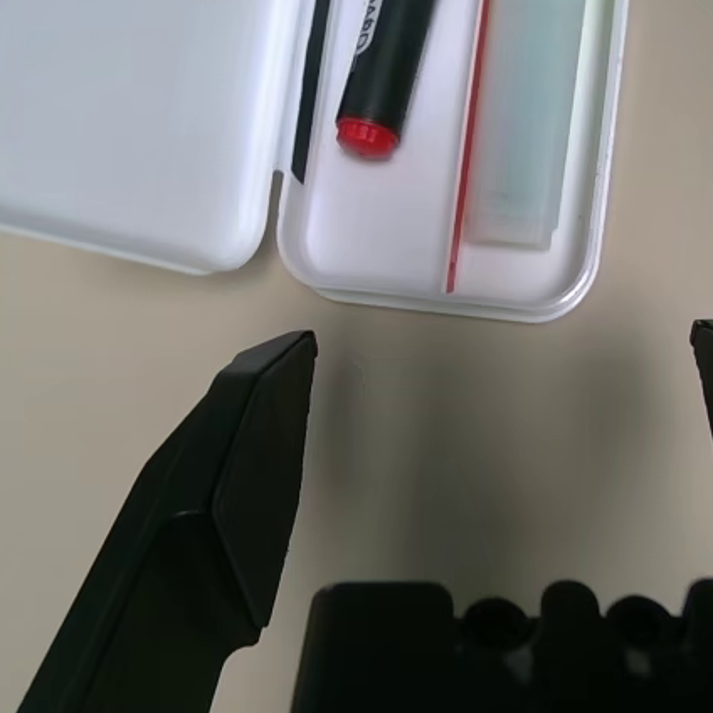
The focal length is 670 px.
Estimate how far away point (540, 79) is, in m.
0.178
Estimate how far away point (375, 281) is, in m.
0.177
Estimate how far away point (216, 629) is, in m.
0.085
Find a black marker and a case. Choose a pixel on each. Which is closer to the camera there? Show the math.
Black marker: pixel (377, 96), depth ~ 17.1 cm
Case: pixel (123, 74), depth ~ 14.5 cm
Depths: 14.5 < 17.1
Answer: case
